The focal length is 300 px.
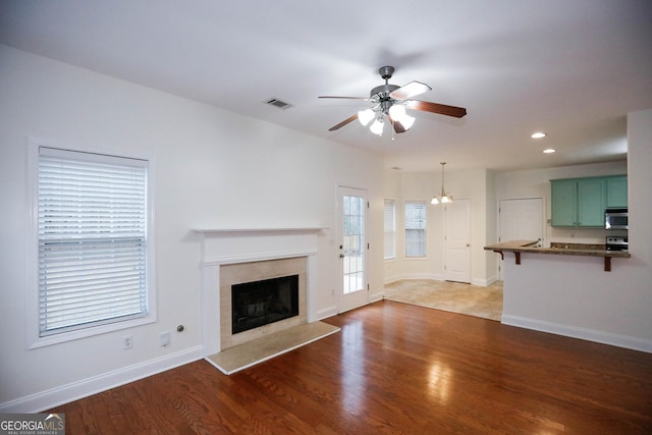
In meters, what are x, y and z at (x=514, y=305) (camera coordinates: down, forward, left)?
(1.30, 4.43, -2.81)

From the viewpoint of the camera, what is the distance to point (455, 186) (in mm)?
7344

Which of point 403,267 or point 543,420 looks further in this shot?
point 403,267

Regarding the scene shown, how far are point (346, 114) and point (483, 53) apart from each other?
5.25 ft

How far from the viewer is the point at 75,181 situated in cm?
257

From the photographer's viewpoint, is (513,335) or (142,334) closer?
(142,334)

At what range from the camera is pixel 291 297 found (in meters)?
4.28

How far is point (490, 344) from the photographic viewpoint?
3.67 m

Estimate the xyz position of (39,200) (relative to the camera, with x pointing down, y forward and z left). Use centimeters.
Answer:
(-14, 240, 231)

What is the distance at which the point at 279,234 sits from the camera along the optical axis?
13.2 feet

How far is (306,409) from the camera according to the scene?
2414 millimetres

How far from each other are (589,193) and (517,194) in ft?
4.54

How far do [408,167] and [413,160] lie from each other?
2.73 feet

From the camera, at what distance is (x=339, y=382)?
9.21 ft

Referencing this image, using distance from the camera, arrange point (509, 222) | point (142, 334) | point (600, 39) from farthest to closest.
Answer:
1. point (509, 222)
2. point (142, 334)
3. point (600, 39)

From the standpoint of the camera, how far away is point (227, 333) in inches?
137

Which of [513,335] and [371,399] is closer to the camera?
[371,399]

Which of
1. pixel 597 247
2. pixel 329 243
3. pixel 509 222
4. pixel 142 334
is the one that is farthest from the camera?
pixel 509 222

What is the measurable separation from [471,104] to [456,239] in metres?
4.81

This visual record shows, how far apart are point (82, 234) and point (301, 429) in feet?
7.97

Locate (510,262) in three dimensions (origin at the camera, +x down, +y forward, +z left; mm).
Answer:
(679, 4508, -2803)

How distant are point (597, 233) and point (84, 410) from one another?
28.3 ft

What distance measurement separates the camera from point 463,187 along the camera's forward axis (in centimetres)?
723
